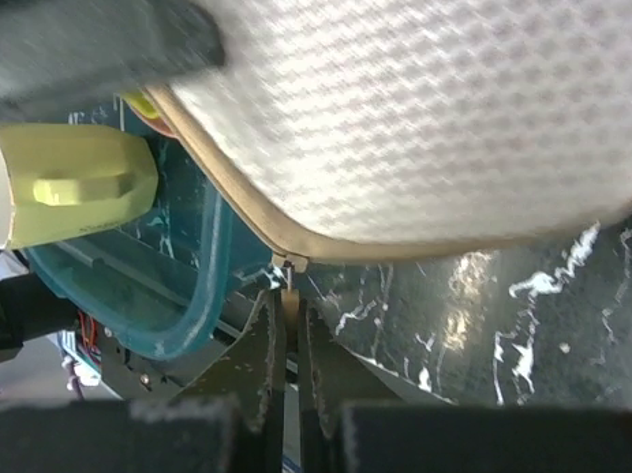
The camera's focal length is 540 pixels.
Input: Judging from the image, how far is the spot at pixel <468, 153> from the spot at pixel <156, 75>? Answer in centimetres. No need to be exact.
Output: About 7cm, straight-line.
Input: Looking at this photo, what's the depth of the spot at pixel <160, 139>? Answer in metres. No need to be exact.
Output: The camera is 0.40m from the spot at pixel <160, 139>.
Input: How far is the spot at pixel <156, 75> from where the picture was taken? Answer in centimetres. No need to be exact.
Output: It's 11cm away.
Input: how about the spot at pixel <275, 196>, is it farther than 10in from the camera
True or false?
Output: false
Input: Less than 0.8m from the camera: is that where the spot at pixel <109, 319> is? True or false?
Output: true
